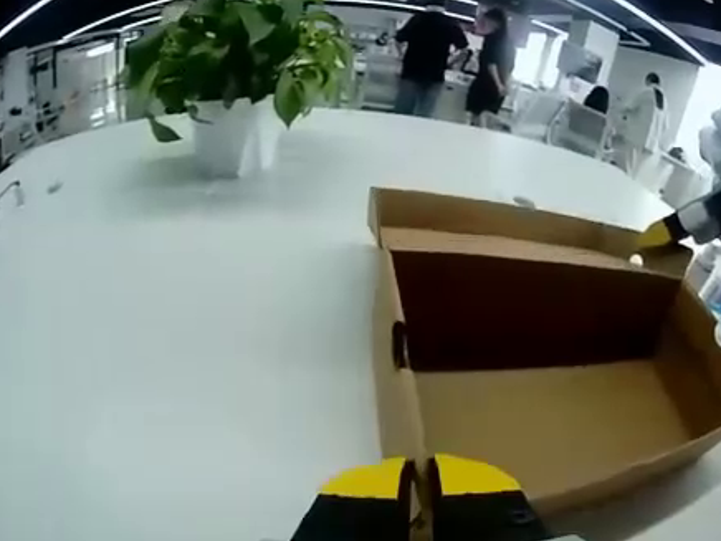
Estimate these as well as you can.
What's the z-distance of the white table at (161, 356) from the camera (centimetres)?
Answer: It's 24.2 centimetres away.
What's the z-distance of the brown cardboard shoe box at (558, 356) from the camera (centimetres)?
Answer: It's 24.8 centimetres away.
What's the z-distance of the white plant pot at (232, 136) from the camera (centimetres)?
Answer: It's 47.3 centimetres away.
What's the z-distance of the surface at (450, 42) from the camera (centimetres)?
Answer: It's 227.5 centimetres away.
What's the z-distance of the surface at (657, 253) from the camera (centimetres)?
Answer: It's 26.9 centimetres away.
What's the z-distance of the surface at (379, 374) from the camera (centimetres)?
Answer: It's 21.0 centimetres away.
